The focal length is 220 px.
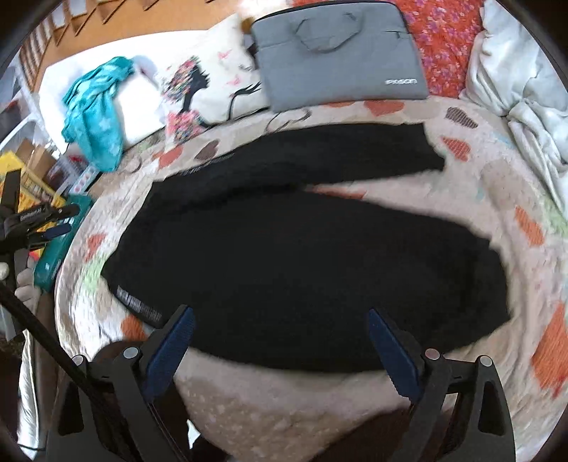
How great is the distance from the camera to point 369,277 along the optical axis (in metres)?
0.164

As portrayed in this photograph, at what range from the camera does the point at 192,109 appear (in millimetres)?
482

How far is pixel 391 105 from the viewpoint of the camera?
0.332 metres

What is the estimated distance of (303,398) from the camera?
136 millimetres

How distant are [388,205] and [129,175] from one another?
27.60 inches

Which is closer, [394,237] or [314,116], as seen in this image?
[394,237]

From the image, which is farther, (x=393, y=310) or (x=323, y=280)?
(x=323, y=280)

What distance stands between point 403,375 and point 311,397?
0.321 ft

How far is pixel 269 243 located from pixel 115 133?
2.577 ft

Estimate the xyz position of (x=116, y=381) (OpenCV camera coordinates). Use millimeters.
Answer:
(-56, 47, 47)

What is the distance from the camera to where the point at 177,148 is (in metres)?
0.542

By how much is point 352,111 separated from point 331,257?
0.332 metres

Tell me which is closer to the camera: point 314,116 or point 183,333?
point 183,333

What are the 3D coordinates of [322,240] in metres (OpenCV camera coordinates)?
(0.038, -0.004, 0.200)

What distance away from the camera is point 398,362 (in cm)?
7.1

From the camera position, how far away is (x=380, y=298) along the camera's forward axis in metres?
0.151

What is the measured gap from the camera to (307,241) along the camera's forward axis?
8.06 inches
